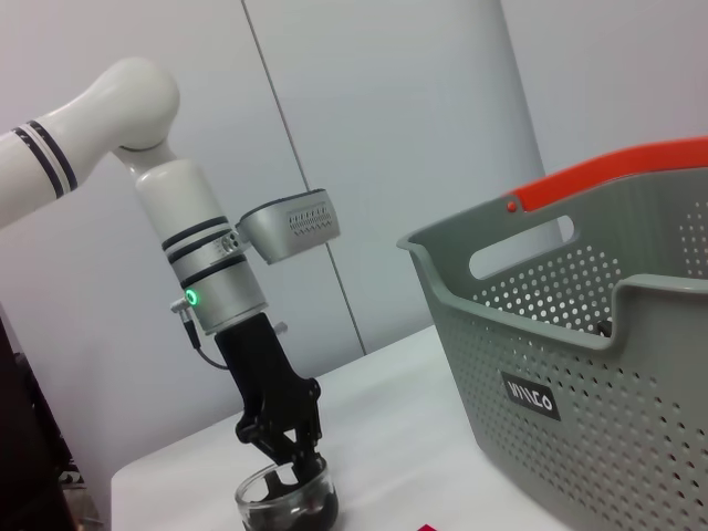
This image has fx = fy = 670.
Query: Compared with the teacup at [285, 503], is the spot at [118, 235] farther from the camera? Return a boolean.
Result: true
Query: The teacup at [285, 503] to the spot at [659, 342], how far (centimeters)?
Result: 31.3 cm
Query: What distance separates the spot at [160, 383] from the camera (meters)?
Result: 0.881 m
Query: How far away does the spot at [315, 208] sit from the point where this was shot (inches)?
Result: 22.6 in
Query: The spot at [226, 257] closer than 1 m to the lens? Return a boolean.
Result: true
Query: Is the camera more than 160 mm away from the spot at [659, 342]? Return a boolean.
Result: true
